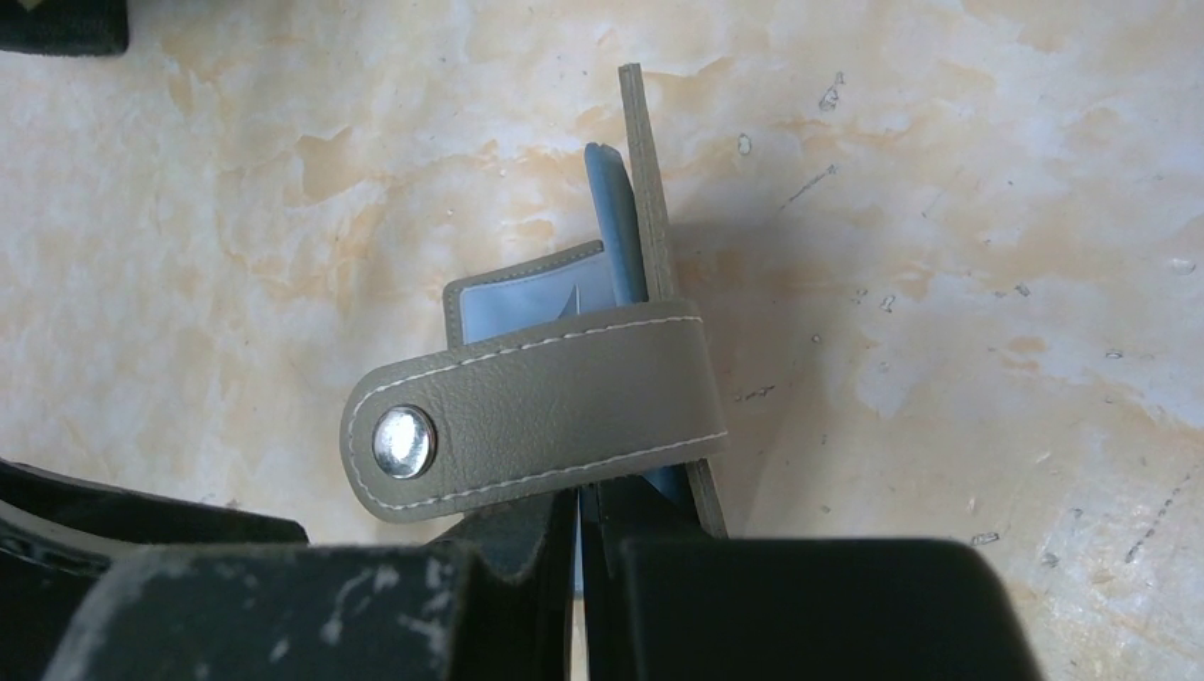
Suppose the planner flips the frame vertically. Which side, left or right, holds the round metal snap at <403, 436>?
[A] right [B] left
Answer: B
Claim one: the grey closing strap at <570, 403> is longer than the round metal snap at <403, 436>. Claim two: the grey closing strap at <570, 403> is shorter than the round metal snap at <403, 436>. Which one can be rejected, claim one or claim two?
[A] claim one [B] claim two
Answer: B
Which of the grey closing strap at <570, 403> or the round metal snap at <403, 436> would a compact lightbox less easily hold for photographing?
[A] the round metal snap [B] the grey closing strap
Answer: B
